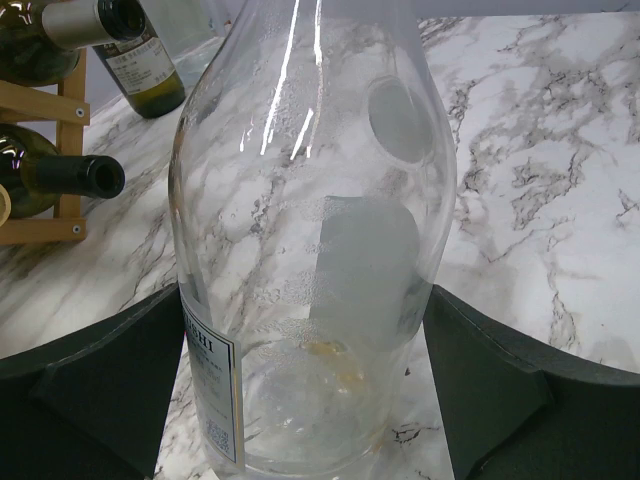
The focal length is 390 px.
the wine rack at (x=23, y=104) side relative to gripper (left/right) - Left
the dark-necked bottle at (x=36, y=174) left-right relation to gripper - Left
jaw tips to the wine rack forward along the approach axis - 20.0 centimetres
